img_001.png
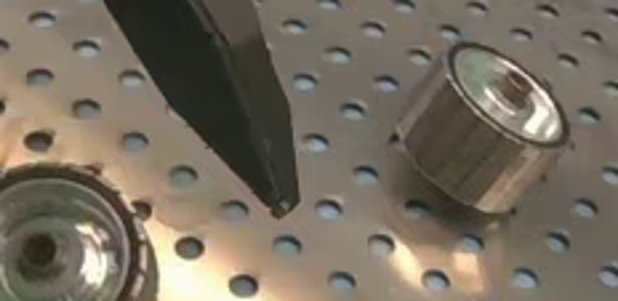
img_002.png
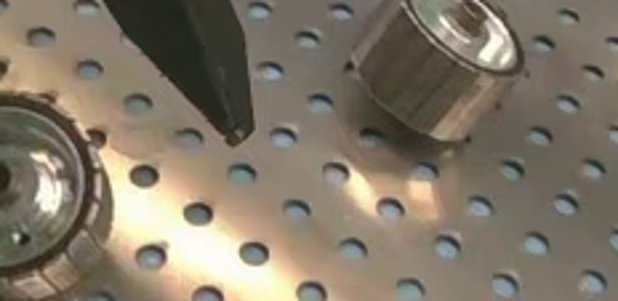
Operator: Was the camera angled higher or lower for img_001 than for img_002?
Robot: Higher.
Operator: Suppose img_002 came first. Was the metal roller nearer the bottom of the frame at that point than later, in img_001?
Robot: No.
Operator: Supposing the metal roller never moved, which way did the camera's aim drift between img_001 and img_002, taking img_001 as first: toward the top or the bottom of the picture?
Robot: The bottom.
